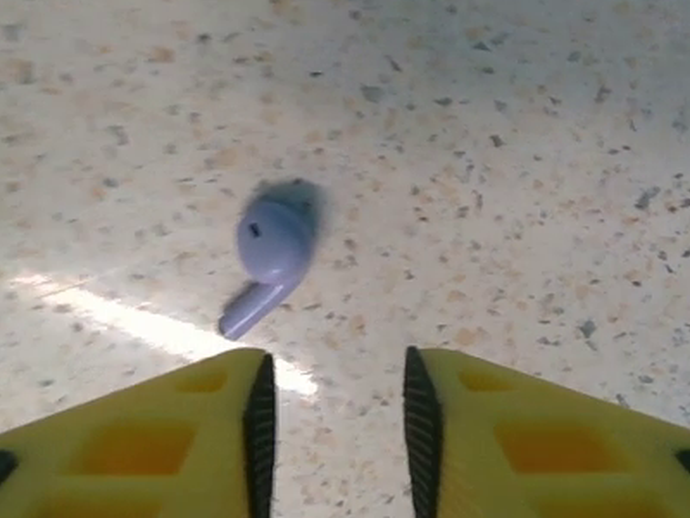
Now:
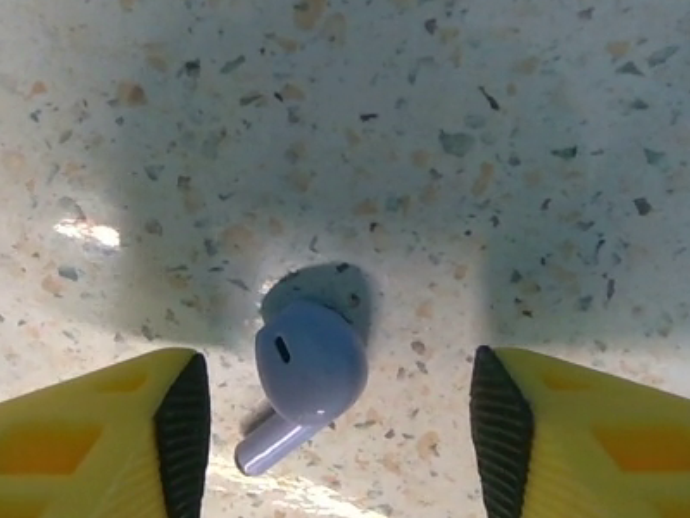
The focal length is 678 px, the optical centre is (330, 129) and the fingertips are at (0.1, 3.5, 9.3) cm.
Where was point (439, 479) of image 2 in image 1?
[365, 355]
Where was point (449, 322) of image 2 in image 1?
[370, 224]
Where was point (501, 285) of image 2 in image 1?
[405, 197]
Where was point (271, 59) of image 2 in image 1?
[255, 34]
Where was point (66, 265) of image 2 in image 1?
[109, 176]
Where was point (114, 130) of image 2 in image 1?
[150, 79]
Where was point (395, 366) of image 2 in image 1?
[333, 259]
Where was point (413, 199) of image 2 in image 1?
[345, 132]
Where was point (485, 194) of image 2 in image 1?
[392, 130]
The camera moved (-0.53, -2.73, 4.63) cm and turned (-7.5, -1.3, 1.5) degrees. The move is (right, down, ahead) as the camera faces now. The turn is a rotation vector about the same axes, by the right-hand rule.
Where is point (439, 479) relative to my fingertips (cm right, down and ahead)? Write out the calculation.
Same point in image 1: (365, 355)
Lens distortion: small
With the camera's turn undone = (365, 355) rotated by (7.5, 1.3, -1.5) degrees = (384, 259)
Shift in y = 259 - 479 = -220 px
Pixels from centre = 259 - 129 = 130 px
Depth = (focal length * move down - pixels from centre * move ahead) / shift = (678 * (-2.73) - 130 * 4.63) / (-220) = (-1850.94 - 601.9) / (-220) = -2452.84 / (-220) = 11.1 cm
Right of the camera = (x - centre x) * depth / focal length = (439 - 330) * 11.1 / 678 = 1.8 cm
Down from the camera = (y - centre y) * depth / focal length = (479 - 129) * 11.1 / 678 = 5.7 cm
From the fingertips = (right, down, depth) - fingertips = (1.8, 5.7, 11.1) - (0.1, 3.5, 9.3) = (1.7, 2.2, 1.8) cm
Between the fingers? no
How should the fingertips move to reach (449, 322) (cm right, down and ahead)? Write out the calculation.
Same point in image 1: (370, 224)
Lens distortion: small
With the camera's turn undone = (370, 224) rotated by (7.5, 1.3, -1.5) degrees = (386, 133)
Shift in y = 133 - 322 = -189 px
Pixels from centre = 133 - 129 = 4 px
Depth = (focal length * move down - pixels from centre * move ahead) / shift = (678 * (-2.73) - 4 * 4.63) / (-189) = (-1850.94 - 18.52) / (-189) = -1869.46 / (-189) = 9.9 cm
Right of the camera = (x - centre x) * depth / focal length = (449 - 330) * 9.9 / 678 = 1.7 cm
Down from the camera = (y - centre y) * depth / focal length = (322 - 129) * 9.9 / 678 = 2.8 cm
From the fingertips = (right, down, depth) - fingertips = (1.7, 2.8, 9.9) - (0.1, 3.5, 9.3) = (1.6, -0.7, 0.6) cm
Between the fingers? maybe
